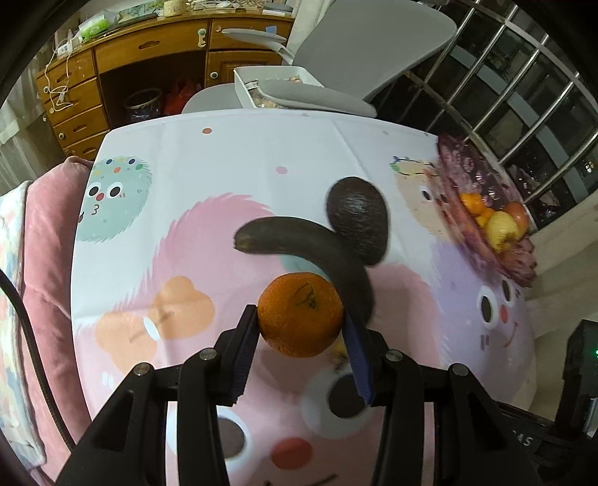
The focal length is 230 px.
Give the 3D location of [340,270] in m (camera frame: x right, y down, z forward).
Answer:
(0.034, 0.013, 0.180)

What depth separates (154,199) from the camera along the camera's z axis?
0.19 meters

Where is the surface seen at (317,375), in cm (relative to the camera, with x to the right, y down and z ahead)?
(1.6, 9.7, 16.6)

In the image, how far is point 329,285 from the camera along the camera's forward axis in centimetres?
11.4

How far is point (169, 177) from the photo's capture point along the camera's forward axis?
0.671ft

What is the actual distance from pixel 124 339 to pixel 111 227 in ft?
0.35

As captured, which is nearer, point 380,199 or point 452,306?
point 380,199

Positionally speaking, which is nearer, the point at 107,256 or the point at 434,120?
the point at 107,256

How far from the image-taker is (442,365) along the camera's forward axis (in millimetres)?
193

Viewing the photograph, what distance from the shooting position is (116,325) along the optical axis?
138 millimetres

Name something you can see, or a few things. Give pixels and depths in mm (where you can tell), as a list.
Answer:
- cartoon-print tablecloth (224, 168): 226 mm
- orange mandarin (301, 314): 97 mm
- blackened banana (299, 246): 181 mm
- pink cushion (41, 261)
- wooden cabinet (112, 74)
- purple plate (482, 209): 287 mm

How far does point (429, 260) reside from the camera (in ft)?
0.81

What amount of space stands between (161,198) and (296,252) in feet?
0.47

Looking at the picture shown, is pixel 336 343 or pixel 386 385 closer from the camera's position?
pixel 386 385

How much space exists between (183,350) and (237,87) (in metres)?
0.72

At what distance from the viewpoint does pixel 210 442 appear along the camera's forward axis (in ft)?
0.13

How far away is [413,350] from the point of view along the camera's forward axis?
193 millimetres

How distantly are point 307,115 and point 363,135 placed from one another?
9.2 cm
